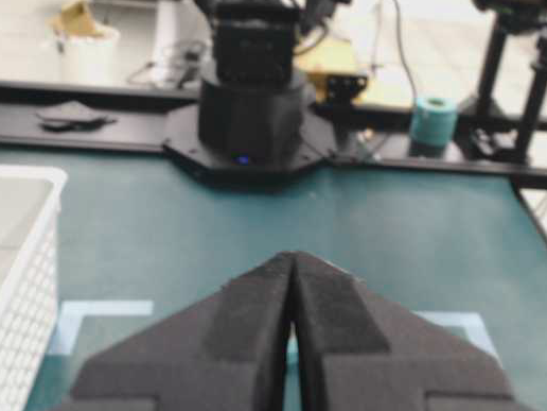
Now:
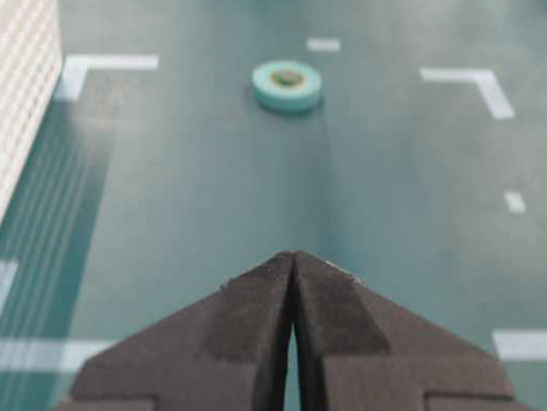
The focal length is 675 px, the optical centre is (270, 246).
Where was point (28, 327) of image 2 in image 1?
out of view
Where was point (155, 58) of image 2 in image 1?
[149, 304]
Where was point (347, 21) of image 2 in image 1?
[337, 257]
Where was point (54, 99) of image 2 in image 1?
[48, 352]
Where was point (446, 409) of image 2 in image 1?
on the gripper
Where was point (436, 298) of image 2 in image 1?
out of view
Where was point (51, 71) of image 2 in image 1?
[48, 323]
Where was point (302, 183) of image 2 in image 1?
out of view
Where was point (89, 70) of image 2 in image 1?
[84, 319]
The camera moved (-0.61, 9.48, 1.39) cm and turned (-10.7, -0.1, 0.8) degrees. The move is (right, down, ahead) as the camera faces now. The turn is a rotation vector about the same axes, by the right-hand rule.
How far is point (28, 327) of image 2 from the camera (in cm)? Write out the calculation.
In image 1: out of view, so can't triangulate
Estimated depth ≈ 34.4 cm
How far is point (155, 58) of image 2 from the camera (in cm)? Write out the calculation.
In image 1: (149, 304)
Lens distortion: small
Without the rotation = (149, 304) rotated by (10.7, 0.1, -0.8) degrees = (150, 179)
Parallax in y = 179 - 58 = 121 px
Pixels from centre = 179 - 246 = -67 px
Depth = (focal length × move down - pixels from centre × move ahead) / parallax = (675 × 9.48 - (-67) × 1.39) / 121 = (6399 - (-93.13)) / 121 = 6492.13 / 121 = 53.7 cm
